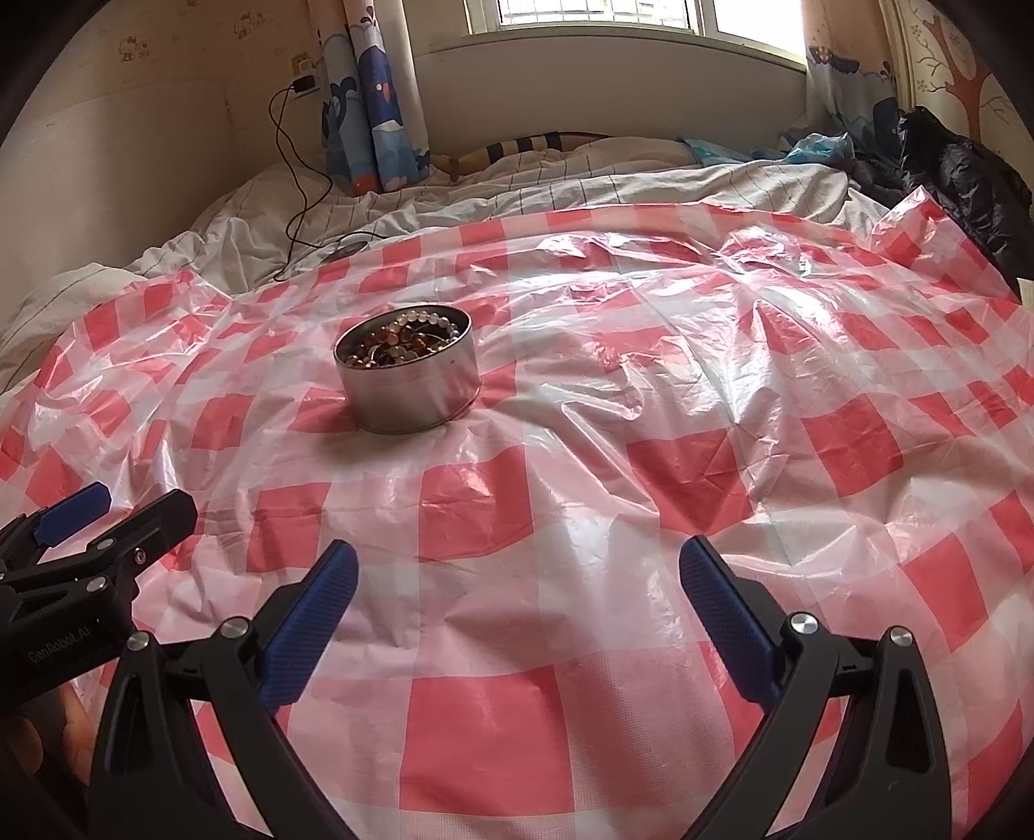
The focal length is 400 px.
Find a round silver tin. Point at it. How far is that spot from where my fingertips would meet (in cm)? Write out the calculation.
Where the fingertips would meet: at (522, 543), depth ≈ 12.9 cm
Round silver tin: at (408, 382), depth ≈ 22.9 cm
Forward = object depth - fingertip depth = 22.9 - 12.9 = 10.0 cm
Right of the fingertips ≈ -6.6 cm
Down from the fingertips ≈ -6.7 cm
Total distance = √(forward² + right² + down²) = √(10.0² + (-6.6)² + (-6.7)²) = 13.7 cm
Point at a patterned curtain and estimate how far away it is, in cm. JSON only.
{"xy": [368, 109], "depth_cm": 60.0}
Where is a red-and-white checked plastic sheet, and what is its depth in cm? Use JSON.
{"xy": [742, 420], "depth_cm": 19.2}
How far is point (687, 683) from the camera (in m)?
0.104
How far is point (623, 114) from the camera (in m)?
0.767
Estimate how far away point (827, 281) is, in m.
0.319
